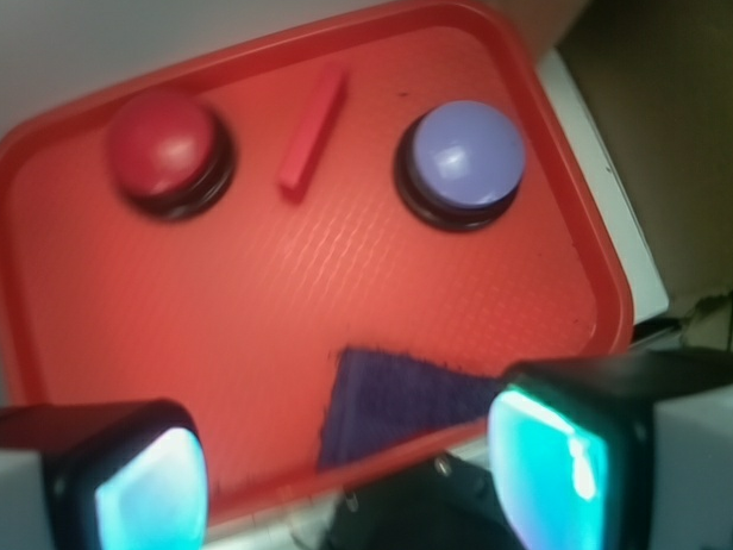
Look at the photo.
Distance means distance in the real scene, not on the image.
What is the Euclidean distance between pixel [226, 314] and pixel [524, 227]?
Approximately 0.215 m.
How far away does pixel [524, 227] sit from the point where this was shot?
Approximately 0.280 m.
Looking at this photo, what's the depth of pixel [474, 145]?
Approximately 0.247 m.
What's the depth of pixel [329, 225] in this frame?
Approximately 0.271 m.
Kindly provide the distance between pixel [403, 225] and pixel [332, 380].
Approximately 0.115 m.
